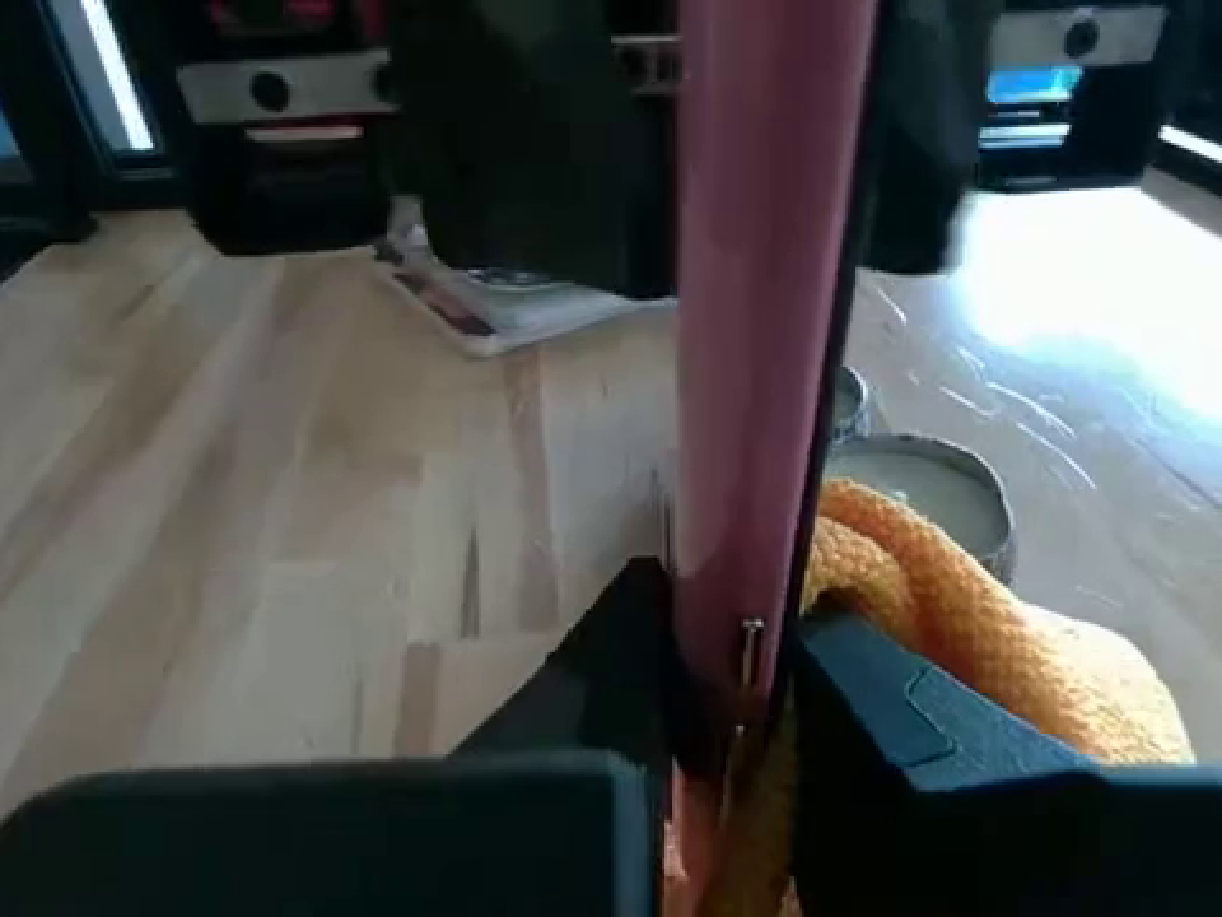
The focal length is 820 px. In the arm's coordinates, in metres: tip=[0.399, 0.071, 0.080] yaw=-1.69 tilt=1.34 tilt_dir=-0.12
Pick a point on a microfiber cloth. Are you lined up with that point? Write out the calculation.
Microfiber cloth: at (1055, 666)
Where the gripper would land if lowered straight down: below the picture
Offset right in the picture: about 0.036 m
Offset up in the picture: about -0.016 m, ignoring height (the point only appears above the landing spot because of the viewpoint)
Picture right, in the arm's axes = (cos(yaw), sin(yaw)) = (cos(-1.69), sin(-1.69)) = (-0.119, -0.993)
Picture up, in the arm's axes = (-sin(yaw), cos(yaw)) = (0.993, -0.119)
Move = offset right * picture right + offset up * picture up = 0.036 * (-0.119, -0.993) + (-0.016) * (0.993, -0.119) = (-0.020, -0.034) m
New position = tip + move = (0.399, 0.071) + (-0.020, -0.034) = (0.379, 0.037) m
Distance to move = sqrt((-0.020)^2 + (-0.034)^2) = 0.039 m
Lined up (within 0.02 m)? 0.039 >= 0.02, so no
